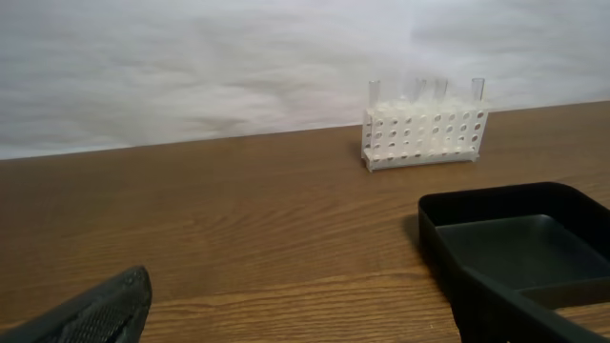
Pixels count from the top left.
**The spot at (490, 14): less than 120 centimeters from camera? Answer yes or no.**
Yes

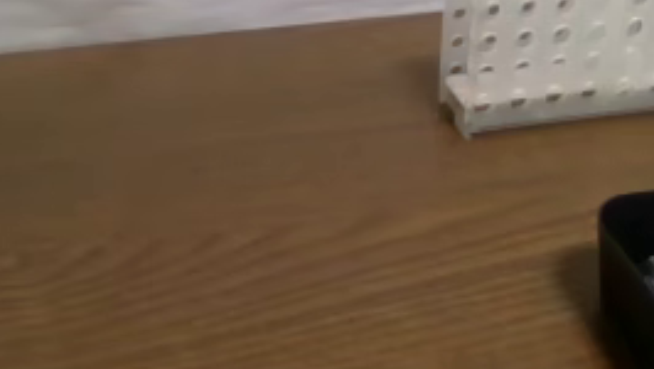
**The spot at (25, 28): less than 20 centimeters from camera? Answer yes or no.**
No

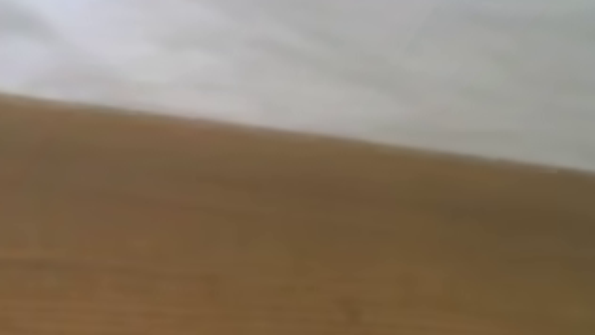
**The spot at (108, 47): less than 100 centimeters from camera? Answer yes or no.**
Yes

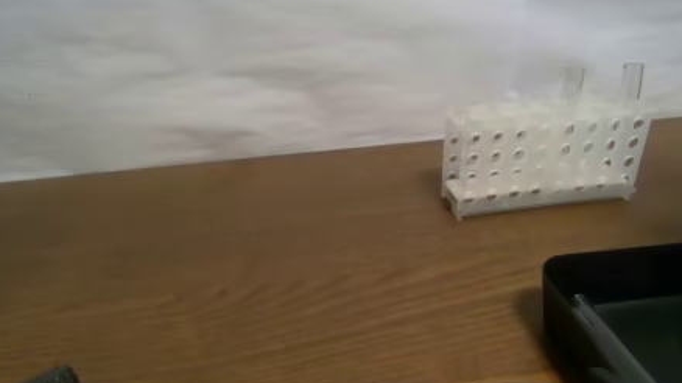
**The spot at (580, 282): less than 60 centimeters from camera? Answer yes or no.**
Yes

